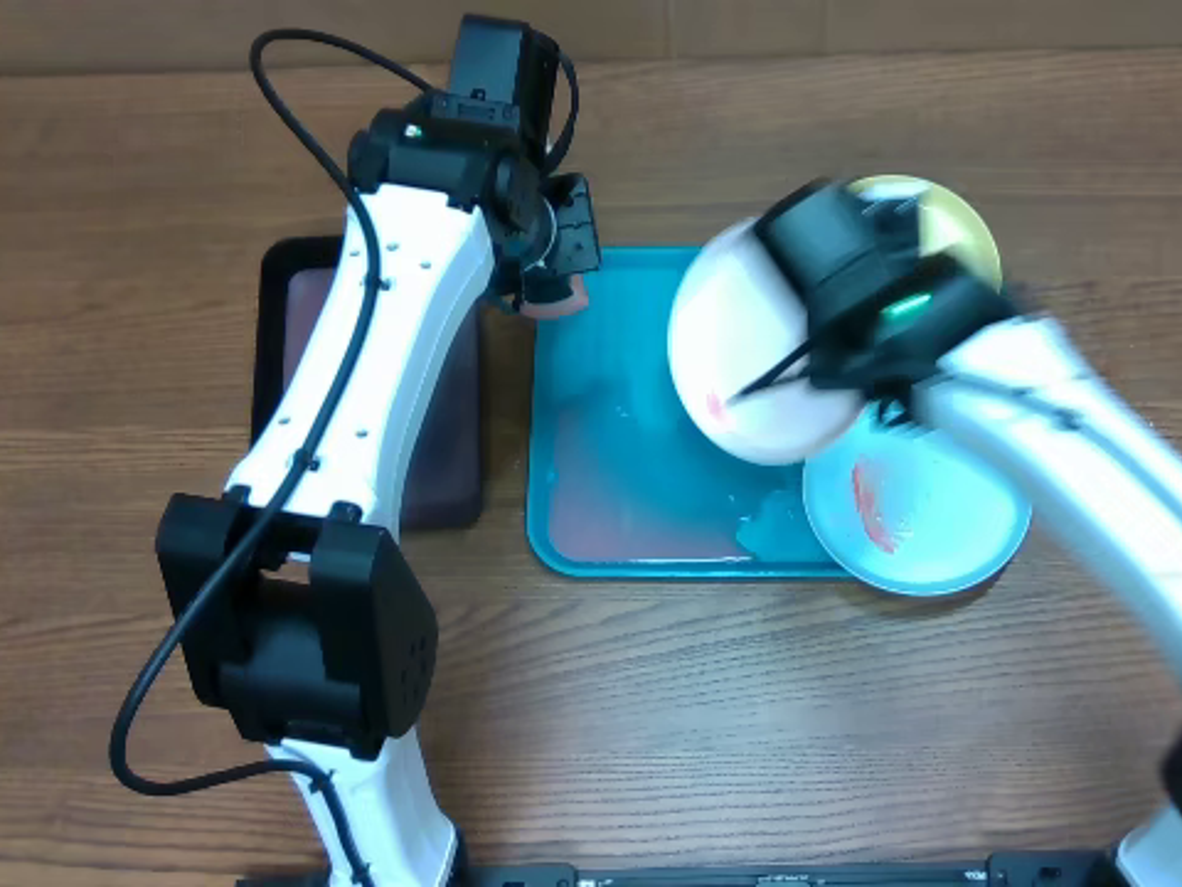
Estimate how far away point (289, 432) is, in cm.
47.9
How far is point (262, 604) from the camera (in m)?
0.501
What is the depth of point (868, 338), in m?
0.542
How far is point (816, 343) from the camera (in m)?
0.721
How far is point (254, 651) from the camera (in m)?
0.490
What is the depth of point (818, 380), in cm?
72.5
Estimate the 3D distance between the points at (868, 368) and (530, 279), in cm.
29.0
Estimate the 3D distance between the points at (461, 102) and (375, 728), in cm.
33.8
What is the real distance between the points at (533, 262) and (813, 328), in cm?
18.3
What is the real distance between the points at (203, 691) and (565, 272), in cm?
35.3
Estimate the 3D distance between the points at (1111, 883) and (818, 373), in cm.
36.8
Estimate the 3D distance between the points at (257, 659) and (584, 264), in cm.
34.6
